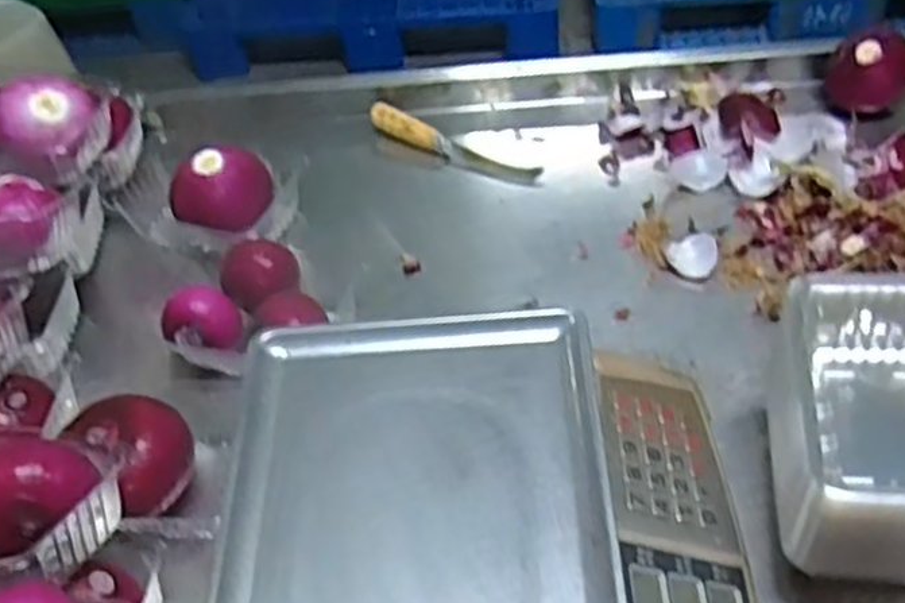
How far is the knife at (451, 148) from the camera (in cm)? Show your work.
Edges: (369, 113), (536, 184)
True size across the line of sight ≈ 18.7 cm
Apparent size = √((536 − 369)² + (184 − 113)²) = 181 px
Focal length ≈ 900 px
Distance = focal length × true size / apparent size = 900 × 18.7 / 181 = 93.0 cm
